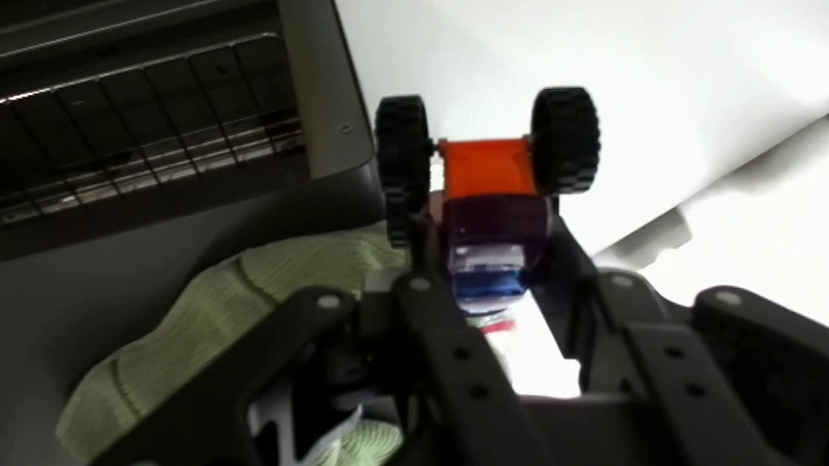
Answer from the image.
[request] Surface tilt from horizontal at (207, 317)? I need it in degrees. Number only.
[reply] 54
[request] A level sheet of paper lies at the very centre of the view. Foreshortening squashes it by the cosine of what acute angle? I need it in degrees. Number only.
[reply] 49
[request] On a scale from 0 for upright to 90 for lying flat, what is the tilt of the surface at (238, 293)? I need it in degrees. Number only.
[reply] 46
